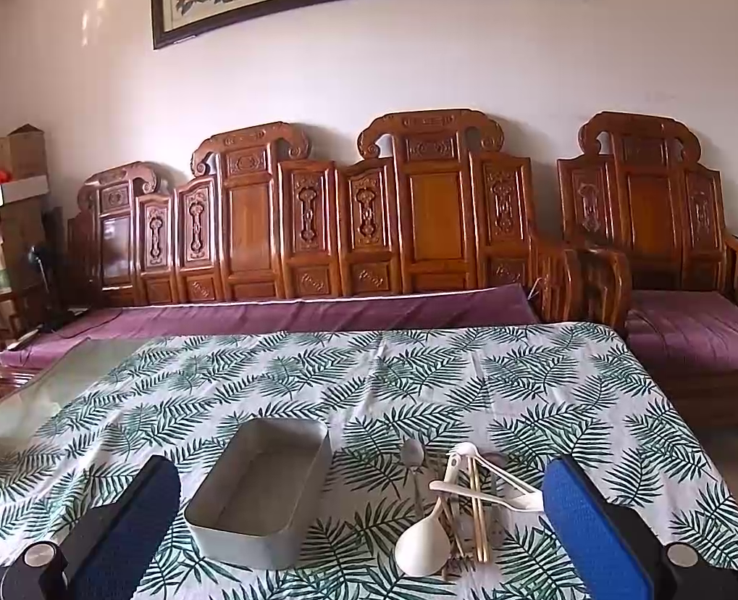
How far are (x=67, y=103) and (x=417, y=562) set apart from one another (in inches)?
96.45

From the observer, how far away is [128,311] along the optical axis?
1.740 meters

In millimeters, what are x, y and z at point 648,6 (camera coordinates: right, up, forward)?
(1091, 1181, 1212)

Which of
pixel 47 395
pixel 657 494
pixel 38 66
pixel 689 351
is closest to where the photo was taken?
pixel 657 494

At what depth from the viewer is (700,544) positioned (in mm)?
322

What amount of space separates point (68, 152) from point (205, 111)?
2.822 feet

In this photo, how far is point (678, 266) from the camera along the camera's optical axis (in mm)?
1364

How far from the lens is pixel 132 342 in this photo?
3.430 feet

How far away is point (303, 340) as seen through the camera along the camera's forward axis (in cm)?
96.1

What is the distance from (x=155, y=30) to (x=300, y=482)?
197.9 centimetres

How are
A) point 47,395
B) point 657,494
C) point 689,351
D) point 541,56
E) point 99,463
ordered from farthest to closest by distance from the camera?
point 541,56 > point 689,351 > point 47,395 > point 99,463 > point 657,494

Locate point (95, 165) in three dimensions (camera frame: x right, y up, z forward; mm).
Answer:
(-1316, 682, 1812)

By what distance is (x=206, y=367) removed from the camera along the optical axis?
2.857 ft

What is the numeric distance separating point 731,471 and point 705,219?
934 mm

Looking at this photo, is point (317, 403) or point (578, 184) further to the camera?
point (578, 184)

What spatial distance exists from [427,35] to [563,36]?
51.2 cm

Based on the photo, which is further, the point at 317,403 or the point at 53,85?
the point at 53,85

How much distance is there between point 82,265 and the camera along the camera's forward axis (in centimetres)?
187.4

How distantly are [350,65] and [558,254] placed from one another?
3.448ft

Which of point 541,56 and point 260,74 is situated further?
point 260,74

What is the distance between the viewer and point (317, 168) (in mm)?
1613

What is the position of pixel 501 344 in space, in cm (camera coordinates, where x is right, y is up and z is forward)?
(25.9, -8.5, 84.5)

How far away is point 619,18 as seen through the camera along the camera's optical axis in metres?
1.262
